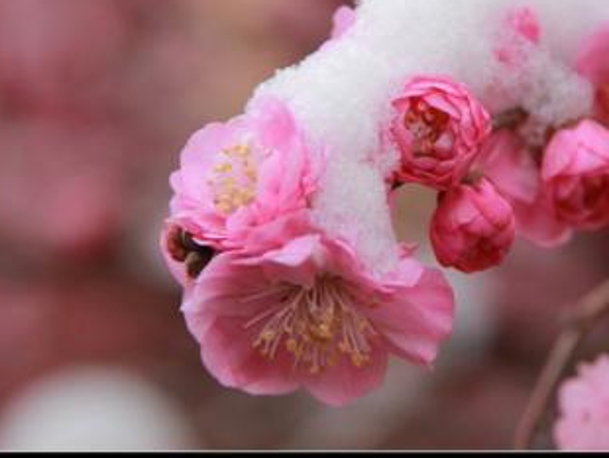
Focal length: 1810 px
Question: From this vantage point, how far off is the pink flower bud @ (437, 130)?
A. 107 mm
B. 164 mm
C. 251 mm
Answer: B

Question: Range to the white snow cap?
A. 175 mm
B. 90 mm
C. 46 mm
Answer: A

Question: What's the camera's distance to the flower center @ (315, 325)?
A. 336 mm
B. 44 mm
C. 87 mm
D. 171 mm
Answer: D

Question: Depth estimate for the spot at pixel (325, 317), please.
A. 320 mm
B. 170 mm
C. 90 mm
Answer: B

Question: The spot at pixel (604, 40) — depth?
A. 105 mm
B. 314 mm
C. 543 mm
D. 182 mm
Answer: D

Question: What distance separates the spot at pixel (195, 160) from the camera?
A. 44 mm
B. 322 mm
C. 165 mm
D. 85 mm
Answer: C

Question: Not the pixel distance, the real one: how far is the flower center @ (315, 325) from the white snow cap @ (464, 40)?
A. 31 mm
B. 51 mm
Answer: A

